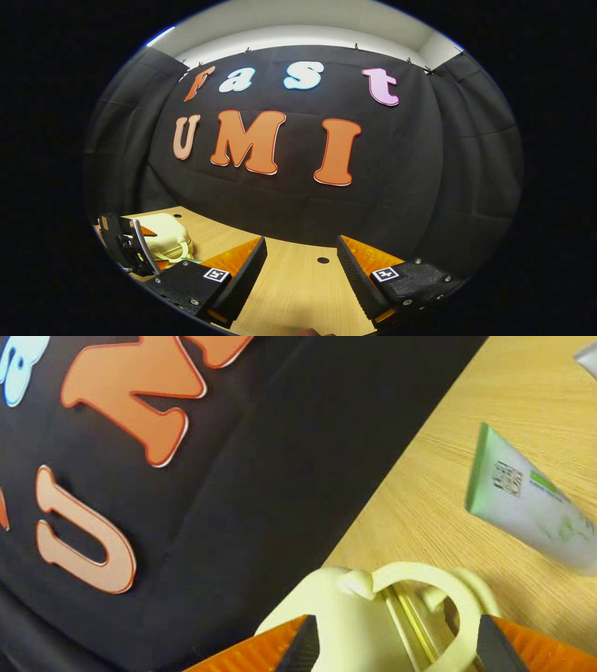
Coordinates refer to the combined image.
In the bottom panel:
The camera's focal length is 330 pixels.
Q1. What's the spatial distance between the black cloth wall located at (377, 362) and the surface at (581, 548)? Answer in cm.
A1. 57.2 centimeters

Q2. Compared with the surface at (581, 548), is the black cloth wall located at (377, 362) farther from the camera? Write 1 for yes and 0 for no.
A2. 1

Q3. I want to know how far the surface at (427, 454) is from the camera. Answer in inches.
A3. 21.7 inches

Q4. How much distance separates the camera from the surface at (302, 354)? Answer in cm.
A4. 57.7 centimeters

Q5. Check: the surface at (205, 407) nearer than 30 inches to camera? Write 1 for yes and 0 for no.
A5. 1

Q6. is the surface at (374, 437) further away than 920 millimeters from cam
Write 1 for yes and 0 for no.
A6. 0

